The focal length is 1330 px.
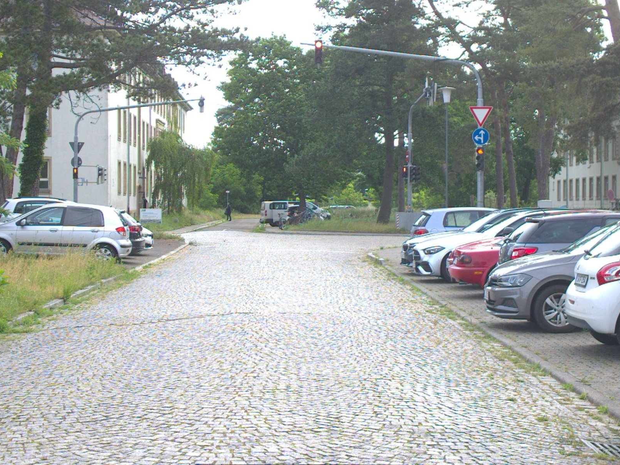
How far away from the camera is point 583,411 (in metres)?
10.6

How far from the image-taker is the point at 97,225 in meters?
31.2

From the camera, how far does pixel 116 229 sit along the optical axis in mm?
31135

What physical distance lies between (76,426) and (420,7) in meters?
64.1

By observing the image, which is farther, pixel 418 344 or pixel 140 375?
pixel 418 344

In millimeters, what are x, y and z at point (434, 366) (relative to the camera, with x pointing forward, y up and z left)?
(12684, -1267, -1186)

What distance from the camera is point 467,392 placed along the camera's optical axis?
11.0 meters

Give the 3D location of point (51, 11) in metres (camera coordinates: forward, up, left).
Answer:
(47.92, 7.95, 9.37)

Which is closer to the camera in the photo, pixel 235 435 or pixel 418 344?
pixel 235 435

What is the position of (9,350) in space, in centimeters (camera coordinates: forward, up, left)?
(1416, -126, 322)

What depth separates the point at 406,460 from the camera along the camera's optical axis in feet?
26.8

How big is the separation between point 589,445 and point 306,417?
1989 millimetres

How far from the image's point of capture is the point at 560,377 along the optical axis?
12699 mm

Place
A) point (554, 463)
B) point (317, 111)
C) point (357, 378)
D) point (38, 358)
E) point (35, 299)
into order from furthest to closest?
point (317, 111) > point (35, 299) > point (38, 358) > point (357, 378) > point (554, 463)

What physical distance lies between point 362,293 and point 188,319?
5798 mm

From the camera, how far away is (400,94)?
7669 cm

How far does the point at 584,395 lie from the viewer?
11533mm

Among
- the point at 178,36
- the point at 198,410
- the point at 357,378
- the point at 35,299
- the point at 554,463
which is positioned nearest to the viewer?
the point at 554,463

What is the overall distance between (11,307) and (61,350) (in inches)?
142

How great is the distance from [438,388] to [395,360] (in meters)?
1.82

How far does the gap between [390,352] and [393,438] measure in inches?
197

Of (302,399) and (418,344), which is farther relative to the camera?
(418,344)

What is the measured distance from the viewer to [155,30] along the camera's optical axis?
2082 inches
